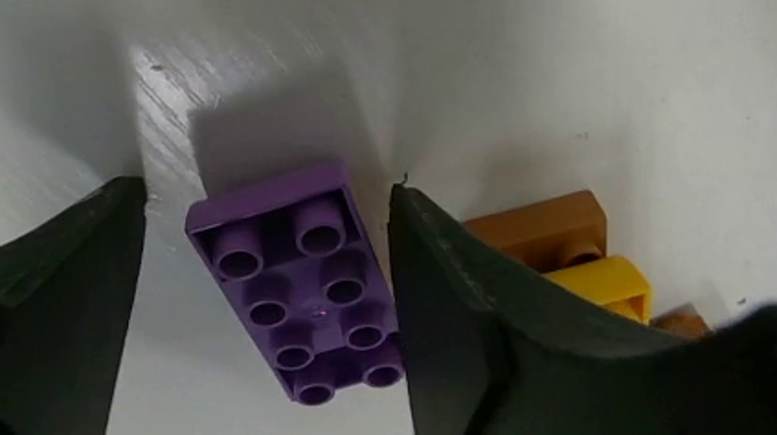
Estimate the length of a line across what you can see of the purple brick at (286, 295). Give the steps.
Real size ~ 3.0 cm
Endpoints: (237, 314), (377, 263)
Apparent size = sqrt((377 - 237)**2 + (314 - 263)**2) = 149 px
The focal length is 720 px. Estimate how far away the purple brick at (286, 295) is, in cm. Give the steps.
Depth = focal length * real size / apparent size = 720 * 3.0 / 149 = 14.5 cm
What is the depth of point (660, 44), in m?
0.141
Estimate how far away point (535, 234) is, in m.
0.159
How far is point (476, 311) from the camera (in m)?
0.081
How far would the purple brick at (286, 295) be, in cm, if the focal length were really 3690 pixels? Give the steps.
Depth = focal length * real size / apparent size = 3690 * 3.0 / 149 = 74.3 cm
